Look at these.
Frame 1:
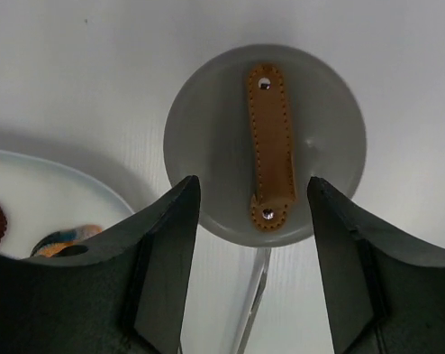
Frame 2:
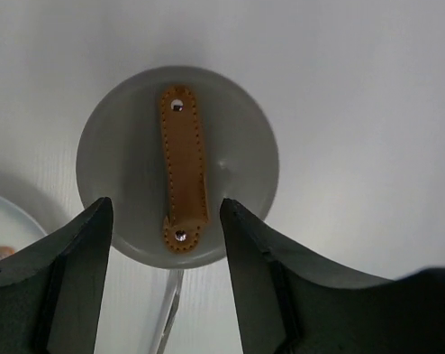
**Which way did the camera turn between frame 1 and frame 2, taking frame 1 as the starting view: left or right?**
Right

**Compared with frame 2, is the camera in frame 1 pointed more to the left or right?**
Left

